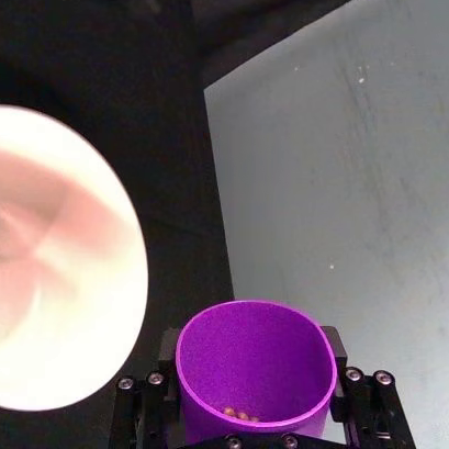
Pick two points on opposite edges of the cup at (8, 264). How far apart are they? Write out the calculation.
Physical size ≈ 12.4 cm
Opposite edges: (8, 107), (8, 407)
Apparent size = 407 - 107 = 300 px
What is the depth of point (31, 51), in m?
0.337
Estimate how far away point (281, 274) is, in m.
0.774
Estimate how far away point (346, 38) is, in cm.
84.0
